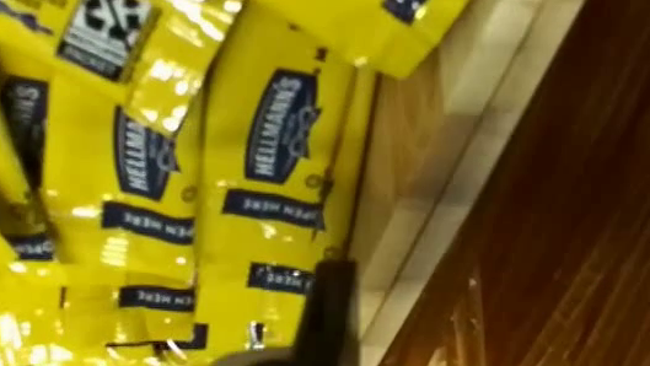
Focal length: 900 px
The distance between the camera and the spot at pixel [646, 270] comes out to twenty-four centimetres.
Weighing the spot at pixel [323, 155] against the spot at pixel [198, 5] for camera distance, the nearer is the spot at pixel [198, 5].
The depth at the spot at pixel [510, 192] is twenty-two centimetres.
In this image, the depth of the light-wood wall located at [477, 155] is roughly sixteen centimetres.
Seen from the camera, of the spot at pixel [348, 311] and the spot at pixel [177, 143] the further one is the spot at pixel [177, 143].
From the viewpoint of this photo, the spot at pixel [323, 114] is seventeen centimetres away.
